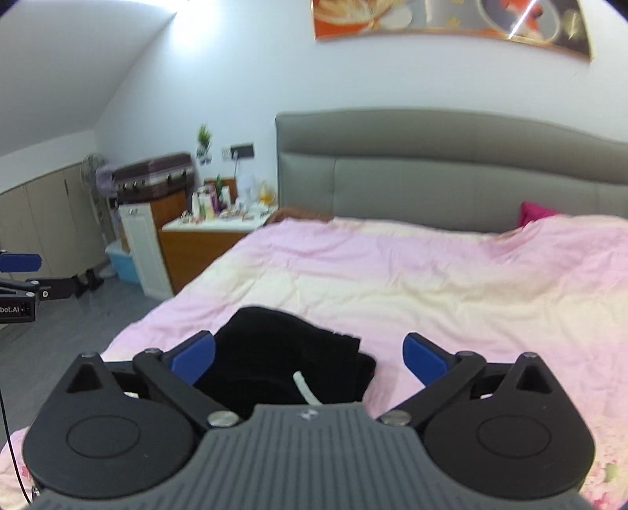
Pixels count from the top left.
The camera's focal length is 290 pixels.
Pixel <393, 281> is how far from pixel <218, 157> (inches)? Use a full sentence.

The distance separating pixel <218, 157> and pixel <393, 281> is roughly 56 inches.

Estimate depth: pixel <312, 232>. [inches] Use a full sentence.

The estimated depth of pixel <312, 232> from the camera is 40 inches.

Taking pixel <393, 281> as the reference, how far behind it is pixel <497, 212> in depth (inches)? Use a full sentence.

The depth of pixel <497, 212> exceeds that of pixel <393, 281> by 10 inches.

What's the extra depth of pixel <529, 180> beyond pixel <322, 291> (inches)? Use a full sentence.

Seen from the camera, pixel <529, 180> lies further off than pixel <322, 291> by about 8 inches.

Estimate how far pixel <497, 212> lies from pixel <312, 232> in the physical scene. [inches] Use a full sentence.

A string stretched from pixel <312, 232> to pixel <497, 212> would measure 30 inches.

